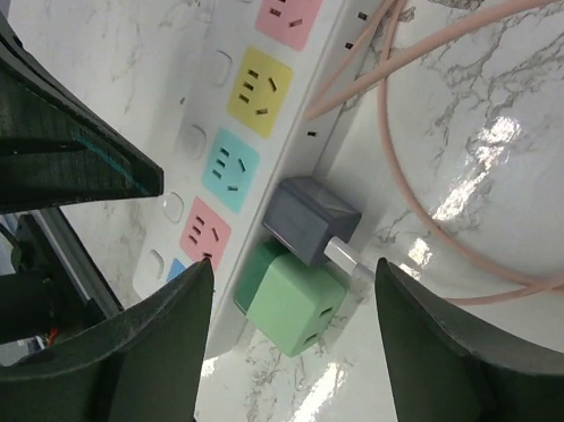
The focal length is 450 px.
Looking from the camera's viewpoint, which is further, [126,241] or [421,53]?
[126,241]

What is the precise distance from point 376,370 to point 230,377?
11.0 cm

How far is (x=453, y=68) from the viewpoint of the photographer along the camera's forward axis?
7.00 inches

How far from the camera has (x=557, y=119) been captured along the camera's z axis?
6.07 inches

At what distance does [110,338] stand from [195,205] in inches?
6.41

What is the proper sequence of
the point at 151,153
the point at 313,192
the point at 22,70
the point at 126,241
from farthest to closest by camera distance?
1. the point at 126,241
2. the point at 151,153
3. the point at 313,192
4. the point at 22,70

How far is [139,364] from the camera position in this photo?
0.08 meters

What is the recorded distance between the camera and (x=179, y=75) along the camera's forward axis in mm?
298

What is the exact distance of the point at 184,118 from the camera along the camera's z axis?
0.25 metres

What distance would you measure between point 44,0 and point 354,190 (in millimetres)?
392

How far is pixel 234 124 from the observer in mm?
222

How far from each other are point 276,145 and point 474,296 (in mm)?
107

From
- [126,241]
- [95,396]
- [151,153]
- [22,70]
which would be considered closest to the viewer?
[95,396]

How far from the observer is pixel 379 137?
20.2 cm

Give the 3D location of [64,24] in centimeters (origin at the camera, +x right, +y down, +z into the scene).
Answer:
(-19.8, -17.0, 40.7)

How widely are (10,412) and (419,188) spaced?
171 millimetres

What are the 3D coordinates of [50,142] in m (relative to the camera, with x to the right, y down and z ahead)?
(-0.093, -0.028, 0.181)

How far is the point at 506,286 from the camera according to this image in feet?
0.56

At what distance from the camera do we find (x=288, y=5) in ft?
0.64

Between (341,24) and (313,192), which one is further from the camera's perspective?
(313,192)

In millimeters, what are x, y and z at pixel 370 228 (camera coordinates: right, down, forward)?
(42, 8, 208)

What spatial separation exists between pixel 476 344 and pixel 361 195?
136mm
